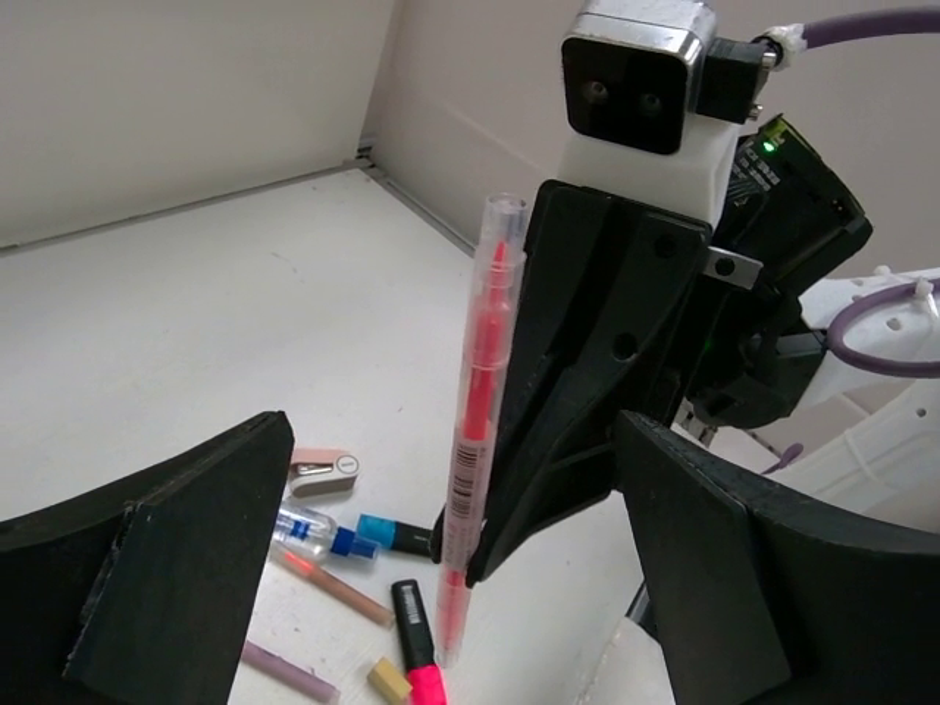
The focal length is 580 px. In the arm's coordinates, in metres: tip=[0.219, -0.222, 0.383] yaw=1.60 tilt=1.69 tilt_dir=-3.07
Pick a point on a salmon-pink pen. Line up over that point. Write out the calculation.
Salmon-pink pen: pixel (501, 257)
Spot straight below the gripper: below the image
Gap right in the image ≈ -0.010 m
Gap up in the image ≈ -0.010 m, after correcting for the viewing angle (in raw pixels, the point is above the landing spot)
Image right, in the arm's axes = (cos(yaw), sin(yaw)) = (cos(1.60), sin(1.60)) = (-0.029, 1.000)
Image up, in the arm's axes = (-sin(yaw), cos(yaw)) = (-1.000, -0.029)
Move = gap right × image right + gap up × image up = -0.010 × (-0.029, 1.000) + (-0.010) × (-1.000, -0.029) = (0.010, -0.010) m
Goal = tip + move = (0.219, -0.222) + (0.010, -0.010) = (0.229, -0.232) m
Distance to move = √(0.010² + (-0.010)²) = 0.014 m
Lined up before the move (within 0.02 m)? 0.014 < 0.02, so yes
